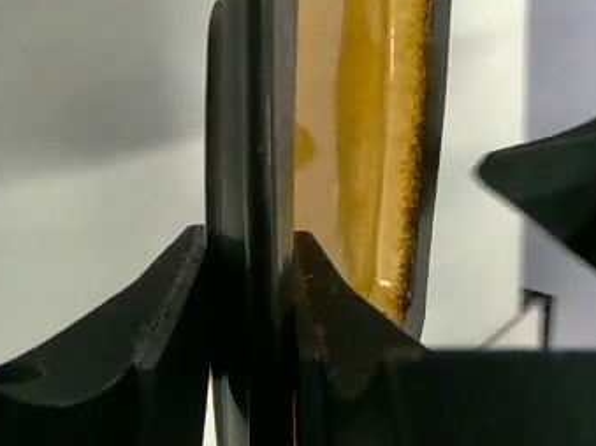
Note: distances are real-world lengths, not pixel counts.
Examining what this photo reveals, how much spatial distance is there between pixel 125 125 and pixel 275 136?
272 millimetres

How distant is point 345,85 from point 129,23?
189 millimetres

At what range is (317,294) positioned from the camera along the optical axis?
0.104 meters

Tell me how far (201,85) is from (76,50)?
0.082 metres

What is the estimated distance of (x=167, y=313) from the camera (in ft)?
0.314

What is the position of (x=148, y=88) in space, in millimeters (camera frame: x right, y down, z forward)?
(-81, -73, 364)

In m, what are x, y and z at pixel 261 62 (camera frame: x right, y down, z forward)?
(-0.005, -0.024, 0.100)

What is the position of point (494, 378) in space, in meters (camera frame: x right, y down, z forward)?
(0.009, 0.007, 0.034)

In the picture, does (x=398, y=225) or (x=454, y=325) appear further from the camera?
(x=454, y=325)

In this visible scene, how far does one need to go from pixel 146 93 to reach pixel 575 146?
8.48 inches

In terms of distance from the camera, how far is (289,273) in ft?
0.363

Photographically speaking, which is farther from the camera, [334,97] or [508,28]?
[508,28]

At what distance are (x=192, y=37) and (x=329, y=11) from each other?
0.698 ft

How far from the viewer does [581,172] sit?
311 millimetres

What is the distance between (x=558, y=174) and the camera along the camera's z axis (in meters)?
0.308

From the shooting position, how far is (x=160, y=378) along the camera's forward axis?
0.257ft

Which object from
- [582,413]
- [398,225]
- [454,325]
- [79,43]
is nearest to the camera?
[582,413]

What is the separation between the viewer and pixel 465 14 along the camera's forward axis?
0.590 meters

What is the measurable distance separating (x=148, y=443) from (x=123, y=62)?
0.306 metres

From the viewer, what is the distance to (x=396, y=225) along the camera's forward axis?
24.6cm

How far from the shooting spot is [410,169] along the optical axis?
24.5 centimetres

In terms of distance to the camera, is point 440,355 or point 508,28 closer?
point 440,355

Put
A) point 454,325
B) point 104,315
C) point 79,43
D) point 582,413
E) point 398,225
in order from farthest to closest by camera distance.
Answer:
point 454,325
point 79,43
point 398,225
point 104,315
point 582,413
